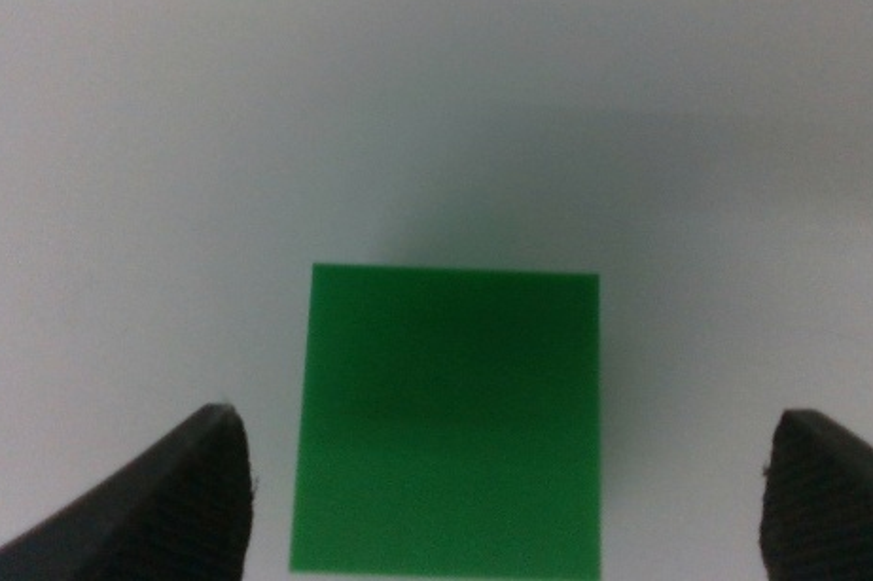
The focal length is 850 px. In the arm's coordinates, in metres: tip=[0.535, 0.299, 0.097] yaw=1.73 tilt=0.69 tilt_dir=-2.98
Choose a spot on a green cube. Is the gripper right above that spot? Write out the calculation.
Green cube: pixel (451, 415)
Going straight down, the gripper lands at: (495, 485)
Gap right in the picture ≈ -0.007 m
Gap up in the picture ≈ 0.010 m
Picture right, in the arm's axes = (cos(yaw), sin(yaw)) = (cos(1.73), sin(1.73)) = (-0.159, 0.987)
Picture up, in the arm's axes = (-sin(yaw), cos(yaw)) = (-0.987, -0.159)
Move = gap right × picture right + gap up × picture up = -0.007 × (-0.159, 0.987) + 0.010 × (-0.987, -0.159) = (-0.009, -0.008) m
Target = tip + move = (0.535, 0.299) + (-0.009, -0.008) = (0.526, 0.291) m
Length of the move = √((-0.009)² + (-0.008)²) = 0.012 m
Lined up (within 0.02 m)? 0.012 < 0.02, so yes
